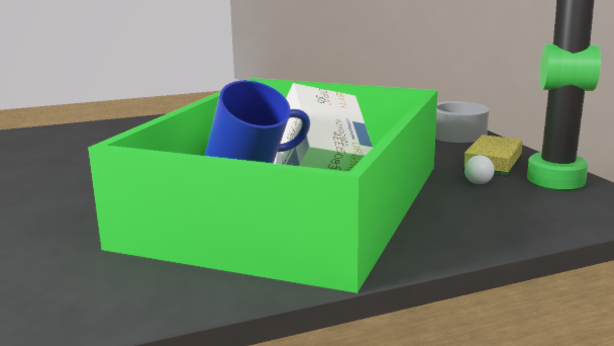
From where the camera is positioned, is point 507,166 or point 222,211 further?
point 507,166

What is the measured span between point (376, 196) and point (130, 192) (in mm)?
261

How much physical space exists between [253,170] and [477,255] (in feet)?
0.873

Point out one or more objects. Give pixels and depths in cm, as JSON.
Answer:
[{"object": "box", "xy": [327, 131], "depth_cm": 78.8}, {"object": "mug", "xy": [257, 111], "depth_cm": 75.7}, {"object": "sponge", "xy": [497, 153], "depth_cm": 96.0}]

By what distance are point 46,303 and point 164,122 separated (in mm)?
266

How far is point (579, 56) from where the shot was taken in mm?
848

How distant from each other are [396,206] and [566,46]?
0.322 m

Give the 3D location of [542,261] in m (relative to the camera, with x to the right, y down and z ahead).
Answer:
(0.261, 0.098, 0.719)

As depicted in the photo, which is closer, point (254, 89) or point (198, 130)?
point (254, 89)

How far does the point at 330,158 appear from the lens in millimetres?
776

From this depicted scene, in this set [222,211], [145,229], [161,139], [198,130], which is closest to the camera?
[222,211]

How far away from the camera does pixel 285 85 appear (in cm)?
102.9

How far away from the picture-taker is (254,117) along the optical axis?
76.3 centimetres

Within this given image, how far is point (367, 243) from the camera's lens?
66.1cm

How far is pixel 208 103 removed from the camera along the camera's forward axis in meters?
0.913

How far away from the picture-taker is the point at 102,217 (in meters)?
0.733

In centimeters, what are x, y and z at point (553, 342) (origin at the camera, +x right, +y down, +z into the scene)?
(74.9, 51.3, 196.9)

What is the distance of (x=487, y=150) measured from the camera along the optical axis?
38.39 inches
